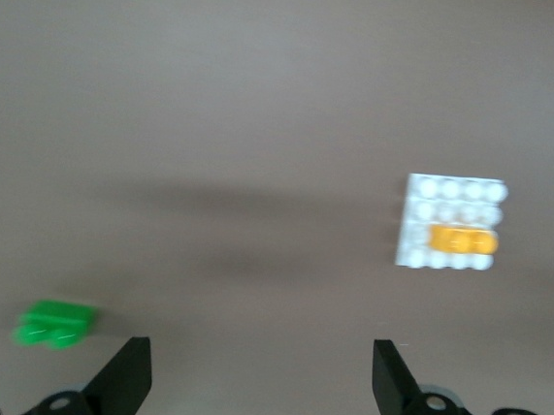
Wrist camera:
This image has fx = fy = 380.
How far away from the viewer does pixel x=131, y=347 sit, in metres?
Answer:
0.150
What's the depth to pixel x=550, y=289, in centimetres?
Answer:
55.4
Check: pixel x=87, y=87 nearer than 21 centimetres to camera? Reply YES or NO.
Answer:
NO.
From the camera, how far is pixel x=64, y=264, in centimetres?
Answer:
46.5
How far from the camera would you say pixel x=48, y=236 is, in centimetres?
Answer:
45.5
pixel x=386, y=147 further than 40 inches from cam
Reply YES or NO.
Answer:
NO.
